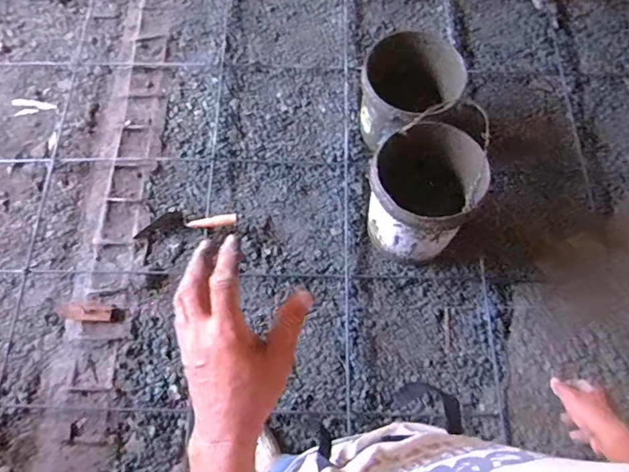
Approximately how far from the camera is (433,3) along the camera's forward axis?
1.889 meters

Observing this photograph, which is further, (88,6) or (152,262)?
(88,6)

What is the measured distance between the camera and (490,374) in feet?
4.677

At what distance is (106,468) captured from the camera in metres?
1.309

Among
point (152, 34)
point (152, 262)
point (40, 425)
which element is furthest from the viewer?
point (152, 34)

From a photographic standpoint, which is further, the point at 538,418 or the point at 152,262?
the point at 152,262

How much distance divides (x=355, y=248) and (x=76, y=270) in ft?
2.925

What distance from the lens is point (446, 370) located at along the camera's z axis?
144.9cm

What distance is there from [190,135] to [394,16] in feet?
3.040

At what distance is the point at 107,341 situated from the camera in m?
1.425

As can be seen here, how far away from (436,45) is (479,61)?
49.2 centimetres

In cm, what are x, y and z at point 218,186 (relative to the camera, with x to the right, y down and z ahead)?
(-32.5, -16.6, 162.1)

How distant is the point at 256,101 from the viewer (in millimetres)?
1750

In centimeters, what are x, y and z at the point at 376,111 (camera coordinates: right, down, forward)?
(18.7, -37.6, 146.1)

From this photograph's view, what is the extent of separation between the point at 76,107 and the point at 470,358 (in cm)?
159.6

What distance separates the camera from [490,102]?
1.795 metres

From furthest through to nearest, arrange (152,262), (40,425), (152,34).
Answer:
(152,34)
(152,262)
(40,425)

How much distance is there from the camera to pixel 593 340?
1367mm

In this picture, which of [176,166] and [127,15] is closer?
[176,166]

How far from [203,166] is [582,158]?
1318mm

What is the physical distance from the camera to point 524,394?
54.21 inches

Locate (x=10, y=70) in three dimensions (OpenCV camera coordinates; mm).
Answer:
(-1150, -624, 1797)

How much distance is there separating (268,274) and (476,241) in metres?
0.664
